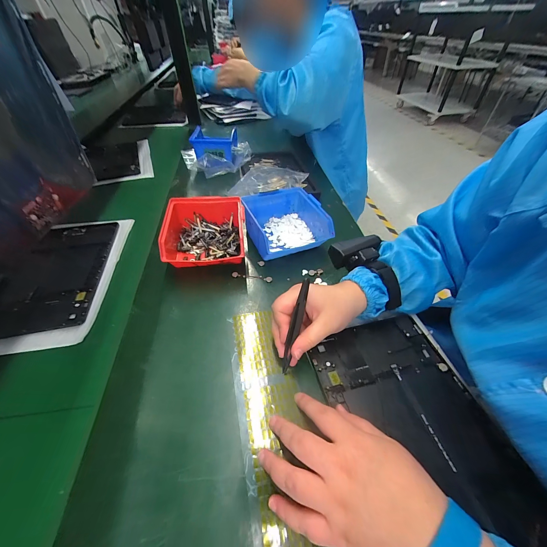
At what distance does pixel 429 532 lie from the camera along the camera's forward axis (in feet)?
0.512

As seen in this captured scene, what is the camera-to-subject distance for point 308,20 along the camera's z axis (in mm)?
612

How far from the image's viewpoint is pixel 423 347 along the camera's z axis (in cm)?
30.5

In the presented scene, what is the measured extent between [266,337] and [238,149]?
62.2 centimetres

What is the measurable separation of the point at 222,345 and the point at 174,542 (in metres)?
0.167

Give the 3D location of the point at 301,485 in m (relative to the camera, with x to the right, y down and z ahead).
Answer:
(0.021, 0.162, 0.185)

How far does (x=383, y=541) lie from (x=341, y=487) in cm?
3.5

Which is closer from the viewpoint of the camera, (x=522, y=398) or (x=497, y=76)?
(x=522, y=398)

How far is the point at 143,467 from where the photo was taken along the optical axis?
220 mm

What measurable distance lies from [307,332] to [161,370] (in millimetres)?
171

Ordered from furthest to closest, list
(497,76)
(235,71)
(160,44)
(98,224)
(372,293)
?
(497,76) > (160,44) > (235,71) > (98,224) > (372,293)

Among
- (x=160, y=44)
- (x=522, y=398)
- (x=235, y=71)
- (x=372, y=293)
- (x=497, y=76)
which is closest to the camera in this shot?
(x=522, y=398)

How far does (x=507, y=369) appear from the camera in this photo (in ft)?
0.733

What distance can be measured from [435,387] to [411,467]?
116mm

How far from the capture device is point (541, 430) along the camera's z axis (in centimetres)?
18.6

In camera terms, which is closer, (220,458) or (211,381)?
(220,458)

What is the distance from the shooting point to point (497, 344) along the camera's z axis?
230mm

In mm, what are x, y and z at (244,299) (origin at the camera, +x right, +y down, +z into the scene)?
(-42, 38, 355)

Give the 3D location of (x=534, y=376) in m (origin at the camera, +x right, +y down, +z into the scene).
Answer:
(0.220, 0.087, 0.205)

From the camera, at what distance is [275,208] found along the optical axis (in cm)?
46.4

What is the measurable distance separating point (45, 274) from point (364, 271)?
480 millimetres

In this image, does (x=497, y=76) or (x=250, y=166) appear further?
(x=497, y=76)

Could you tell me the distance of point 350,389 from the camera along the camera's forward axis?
27.1 cm
